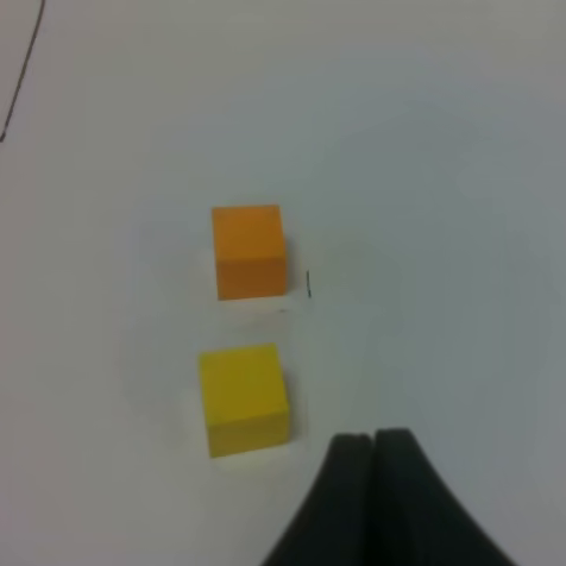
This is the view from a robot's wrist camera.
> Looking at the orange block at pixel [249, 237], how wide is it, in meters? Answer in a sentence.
The span of the orange block at pixel [249, 237] from edge to edge is 0.040 meters.
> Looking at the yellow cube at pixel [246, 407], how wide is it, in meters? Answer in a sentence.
The span of the yellow cube at pixel [246, 407] from edge to edge is 0.040 meters.
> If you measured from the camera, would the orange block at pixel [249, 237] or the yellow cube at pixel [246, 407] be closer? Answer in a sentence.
The orange block at pixel [249, 237] and the yellow cube at pixel [246, 407] differ in depth, and the closer of them is the yellow cube.
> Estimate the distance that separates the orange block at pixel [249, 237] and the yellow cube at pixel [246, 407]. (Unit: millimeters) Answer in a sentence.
A string stretched from the orange block at pixel [249, 237] to the yellow cube at pixel [246, 407] would measure 109 millimeters.
